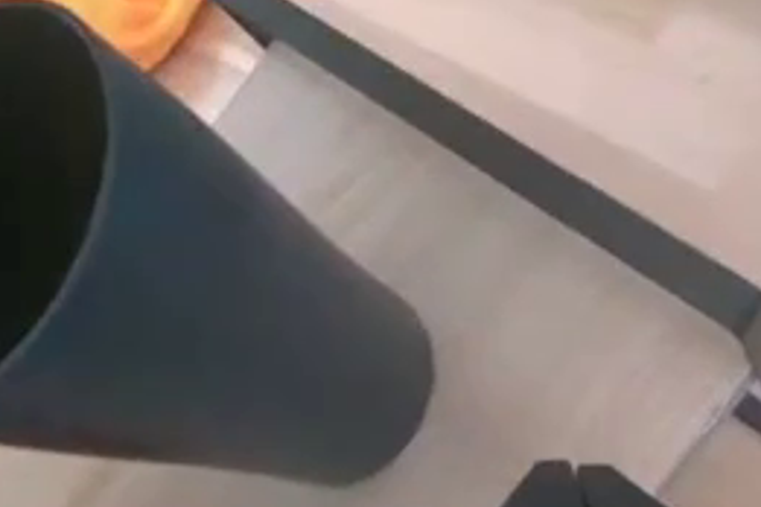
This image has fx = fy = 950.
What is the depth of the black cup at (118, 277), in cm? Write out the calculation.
Actual size ~ 7.0 cm
Endpoints: (93, 452), (147, 77)
Size in pixels = sqrt((147 - 93)**2 + (452 - 77)**2) = 379 px
Depth = focal length * actual size / size in pixels = 950 * 7.0 / 379 = 17.5 cm
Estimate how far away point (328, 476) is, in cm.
25.2
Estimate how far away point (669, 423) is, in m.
0.233
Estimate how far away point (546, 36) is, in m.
0.437
